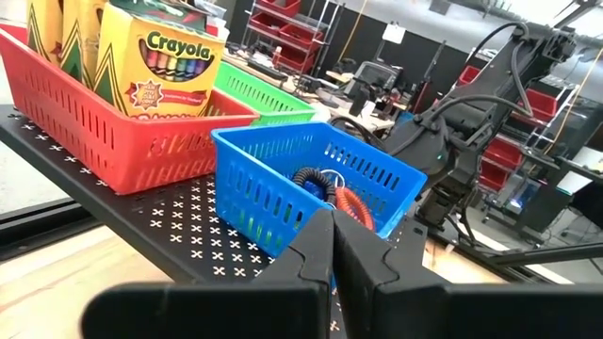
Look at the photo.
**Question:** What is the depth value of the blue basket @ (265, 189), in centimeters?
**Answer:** 16.4 centimeters

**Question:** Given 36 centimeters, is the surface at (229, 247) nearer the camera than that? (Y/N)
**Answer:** Y

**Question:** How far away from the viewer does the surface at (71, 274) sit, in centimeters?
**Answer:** 27.3 centimeters

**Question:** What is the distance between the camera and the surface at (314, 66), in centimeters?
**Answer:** 473.3 centimeters

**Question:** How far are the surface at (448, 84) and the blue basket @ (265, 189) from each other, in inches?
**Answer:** 169.6 inches

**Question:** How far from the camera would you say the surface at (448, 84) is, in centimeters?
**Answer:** 387.5 centimeters

